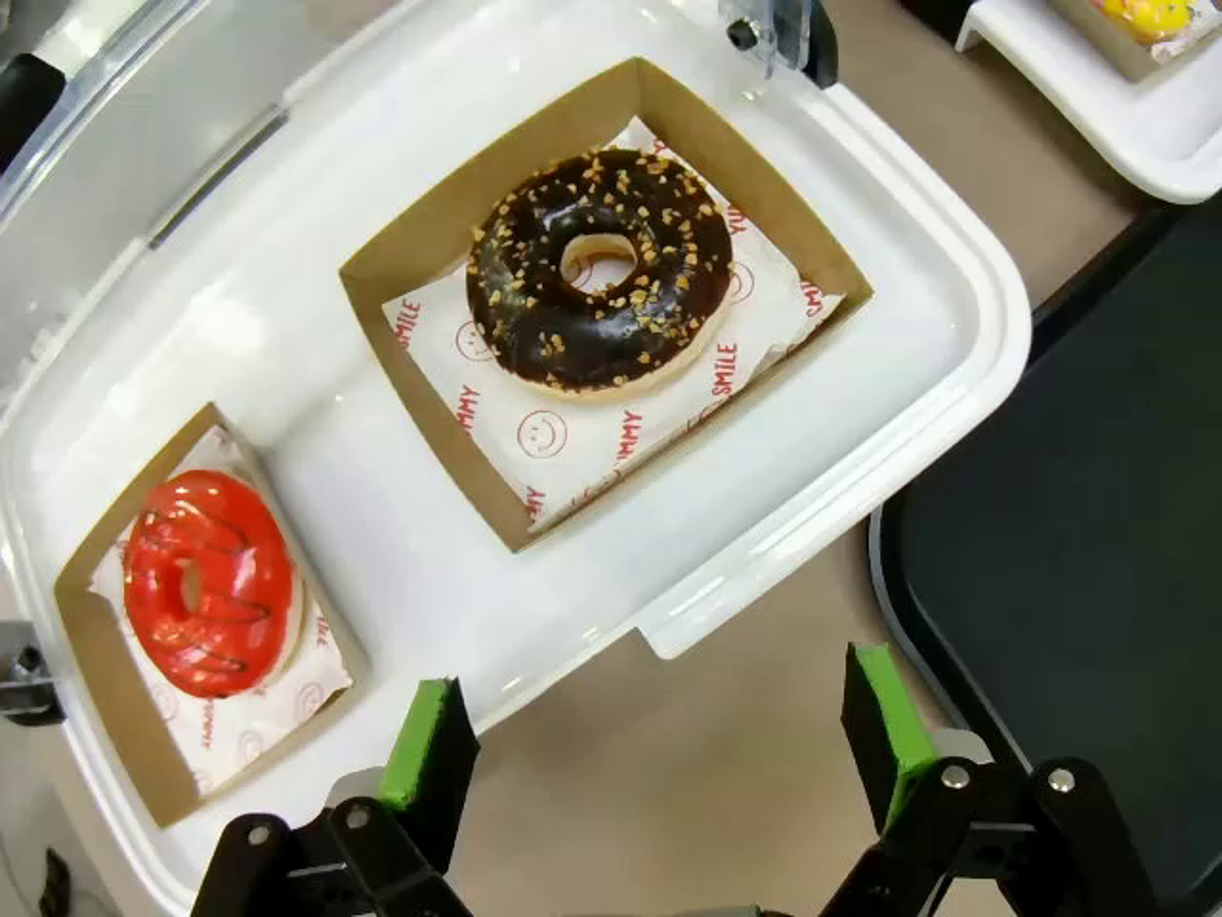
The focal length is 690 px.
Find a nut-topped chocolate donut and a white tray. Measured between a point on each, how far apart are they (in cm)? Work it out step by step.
Nut-topped chocolate donut: at (617, 201), depth ~ 22.2 cm
White tray: at (231, 316), depth ~ 28.8 cm
Offset across the image ~ 18.2 cm
Depth offset = 28.8 - 22.2 = 6.6 cm
Total distance = sqrt(offset across the image**2 + depth offset**2) = sqrt(18.2**2 + 6.6**2) = 19.4 cm
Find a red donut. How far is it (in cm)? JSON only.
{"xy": [205, 558], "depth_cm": 23.2}
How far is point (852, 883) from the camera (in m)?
0.076
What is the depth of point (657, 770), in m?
0.233
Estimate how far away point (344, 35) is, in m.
0.274
